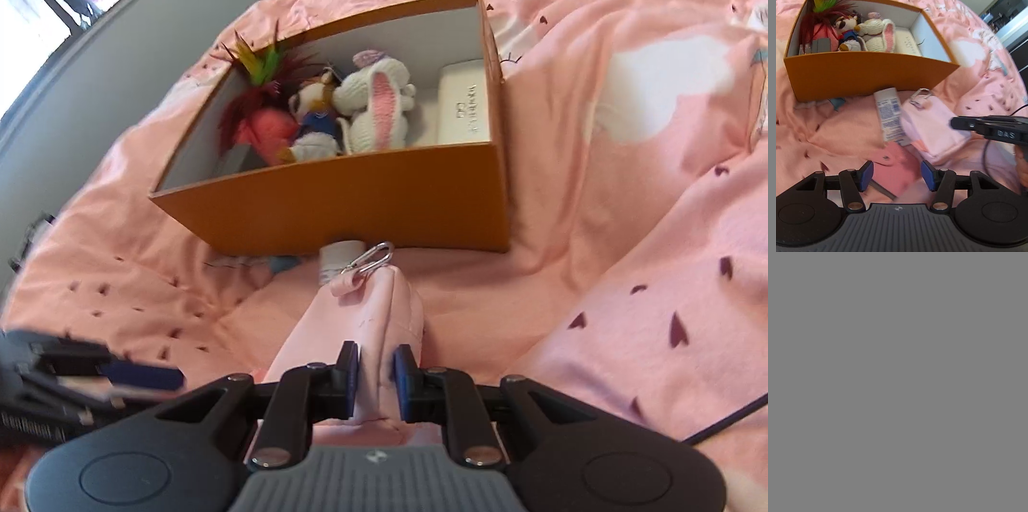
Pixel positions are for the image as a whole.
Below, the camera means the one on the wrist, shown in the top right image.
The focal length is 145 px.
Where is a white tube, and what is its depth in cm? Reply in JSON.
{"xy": [889, 116], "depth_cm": 27.1}
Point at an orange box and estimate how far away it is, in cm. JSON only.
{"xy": [866, 76], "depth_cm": 21.6}
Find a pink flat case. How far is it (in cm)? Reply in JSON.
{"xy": [897, 172], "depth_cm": 24.2}
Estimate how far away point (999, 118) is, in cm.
19.8
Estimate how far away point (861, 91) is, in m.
0.257
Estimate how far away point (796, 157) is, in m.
0.143
